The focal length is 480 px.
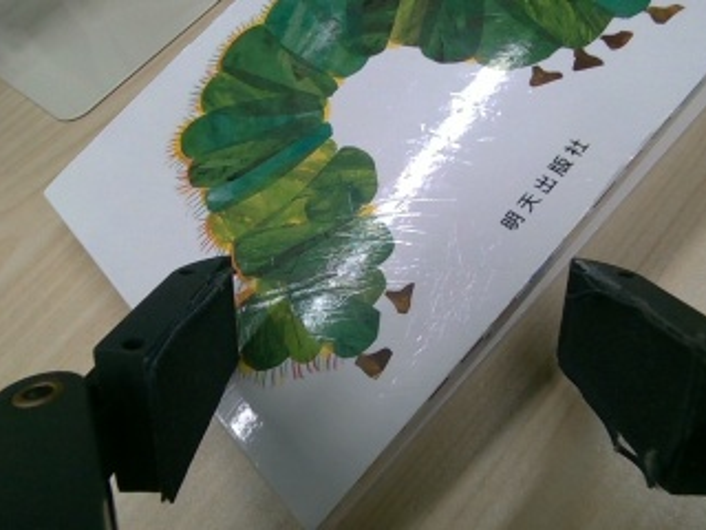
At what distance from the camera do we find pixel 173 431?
70mm

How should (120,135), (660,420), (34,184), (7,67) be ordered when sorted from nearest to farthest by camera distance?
(660,420) < (120,135) < (34,184) < (7,67)

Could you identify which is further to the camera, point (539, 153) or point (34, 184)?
point (34, 184)

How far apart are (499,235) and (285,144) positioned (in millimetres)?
54

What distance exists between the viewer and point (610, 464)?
92mm

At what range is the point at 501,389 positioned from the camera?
104 millimetres

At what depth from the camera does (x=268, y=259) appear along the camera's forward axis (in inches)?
3.99

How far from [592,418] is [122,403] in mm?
88

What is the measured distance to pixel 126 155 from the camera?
13.4cm

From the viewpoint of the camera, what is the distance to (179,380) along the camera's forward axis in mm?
72

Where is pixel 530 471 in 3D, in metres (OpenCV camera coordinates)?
(0.036, 0.041, 0.095)

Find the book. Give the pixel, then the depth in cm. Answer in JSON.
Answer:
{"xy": [389, 166], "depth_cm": 10.3}

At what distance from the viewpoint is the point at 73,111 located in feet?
0.614

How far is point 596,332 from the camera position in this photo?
0.080 metres

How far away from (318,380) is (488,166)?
5.5cm

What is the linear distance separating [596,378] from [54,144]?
19.5 centimetres

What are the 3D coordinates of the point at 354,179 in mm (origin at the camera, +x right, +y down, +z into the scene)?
(0, -18, 104)

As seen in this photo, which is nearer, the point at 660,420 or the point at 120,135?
the point at 660,420
